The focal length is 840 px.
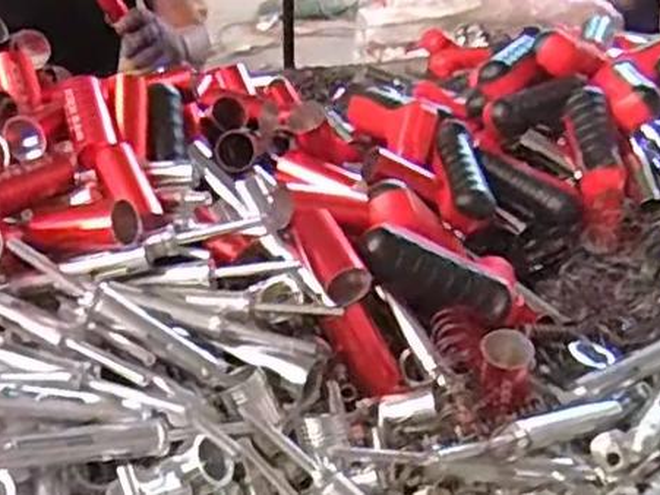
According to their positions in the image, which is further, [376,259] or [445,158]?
[445,158]

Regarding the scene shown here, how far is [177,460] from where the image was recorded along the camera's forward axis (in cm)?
43.9

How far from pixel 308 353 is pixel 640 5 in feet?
5.474

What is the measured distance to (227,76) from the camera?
2.438 ft

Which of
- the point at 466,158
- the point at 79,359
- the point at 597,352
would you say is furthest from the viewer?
the point at 466,158

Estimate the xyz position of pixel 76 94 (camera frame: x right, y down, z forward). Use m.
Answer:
(-0.171, -0.103, 0.559)

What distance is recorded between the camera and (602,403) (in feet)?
1.729

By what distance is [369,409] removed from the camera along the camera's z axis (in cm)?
53.5

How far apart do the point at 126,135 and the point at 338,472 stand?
27.3cm

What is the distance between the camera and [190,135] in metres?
0.637

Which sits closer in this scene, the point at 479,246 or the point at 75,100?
the point at 75,100

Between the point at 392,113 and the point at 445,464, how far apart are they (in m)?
0.325

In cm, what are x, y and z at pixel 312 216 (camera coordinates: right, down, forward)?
(-1.1, -2.0, 53.5)

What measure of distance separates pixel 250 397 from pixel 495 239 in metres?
0.332

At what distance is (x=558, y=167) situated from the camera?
2.439 ft

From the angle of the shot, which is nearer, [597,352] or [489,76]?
[597,352]

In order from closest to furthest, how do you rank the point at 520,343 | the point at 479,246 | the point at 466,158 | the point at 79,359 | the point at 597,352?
the point at 79,359
the point at 520,343
the point at 597,352
the point at 466,158
the point at 479,246

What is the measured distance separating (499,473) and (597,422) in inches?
3.12

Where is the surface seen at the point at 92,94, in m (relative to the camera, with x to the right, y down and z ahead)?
(-0.161, -0.104, 0.564)

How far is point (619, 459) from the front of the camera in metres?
0.490

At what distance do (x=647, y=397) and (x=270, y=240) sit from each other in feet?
0.858

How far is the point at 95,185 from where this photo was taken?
534 mm

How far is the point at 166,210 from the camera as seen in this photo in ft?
1.775
